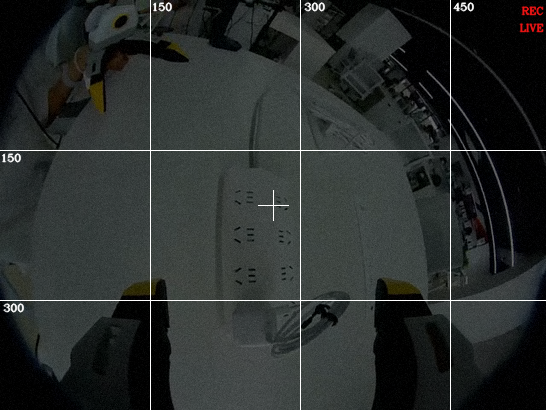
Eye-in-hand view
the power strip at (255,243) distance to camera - 195 millimeters
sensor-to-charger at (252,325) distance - 118 millimeters
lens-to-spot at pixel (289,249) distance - 216 millimeters
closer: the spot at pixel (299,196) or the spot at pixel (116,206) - The spot at pixel (116,206)
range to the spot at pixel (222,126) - 269 millimeters
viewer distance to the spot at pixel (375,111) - 2255 millimeters
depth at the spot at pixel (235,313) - 127 millimeters
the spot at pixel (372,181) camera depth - 460 millimeters
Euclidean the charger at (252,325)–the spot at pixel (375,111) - 3147 millimeters
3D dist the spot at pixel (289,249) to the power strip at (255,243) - 47 millimeters
